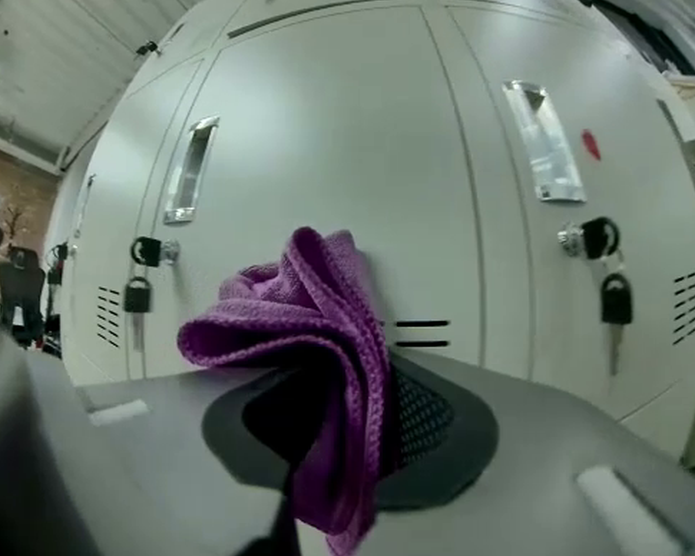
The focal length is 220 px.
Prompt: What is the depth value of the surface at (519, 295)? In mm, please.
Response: 105 mm

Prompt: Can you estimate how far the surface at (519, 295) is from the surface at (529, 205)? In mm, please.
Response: 57 mm

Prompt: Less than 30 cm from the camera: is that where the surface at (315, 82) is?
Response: yes

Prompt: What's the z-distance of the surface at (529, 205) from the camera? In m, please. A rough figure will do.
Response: 0.10 m

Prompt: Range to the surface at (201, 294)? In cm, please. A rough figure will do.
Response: 14 cm

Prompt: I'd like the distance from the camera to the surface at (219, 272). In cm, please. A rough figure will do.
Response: 14 cm

